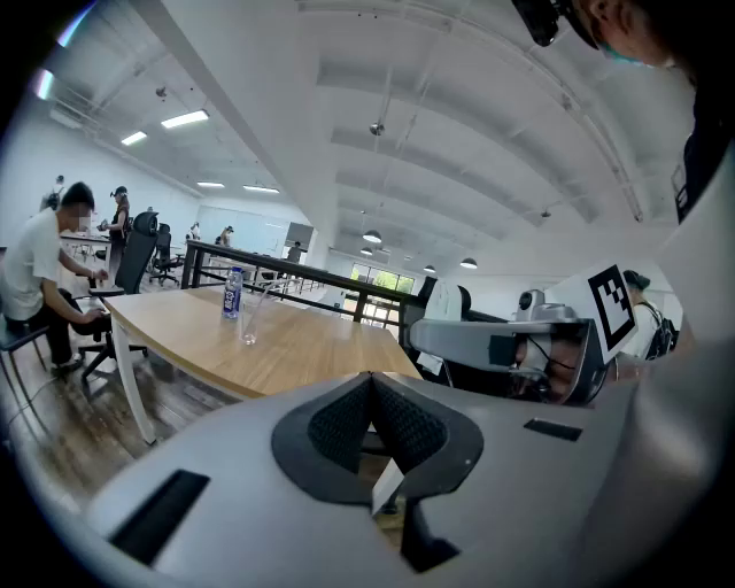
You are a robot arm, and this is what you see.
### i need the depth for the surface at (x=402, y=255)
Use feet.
~22.7 ft.

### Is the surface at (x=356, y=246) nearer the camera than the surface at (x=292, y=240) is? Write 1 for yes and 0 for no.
0

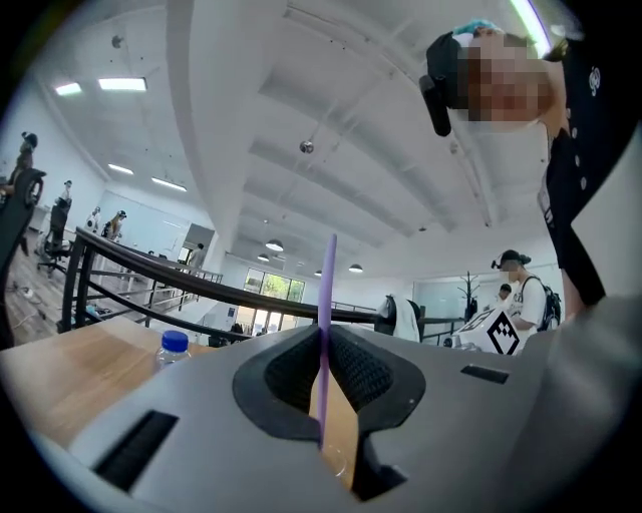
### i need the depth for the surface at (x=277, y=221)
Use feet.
~17.9 ft.

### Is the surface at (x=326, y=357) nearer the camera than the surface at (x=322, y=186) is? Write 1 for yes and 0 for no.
1

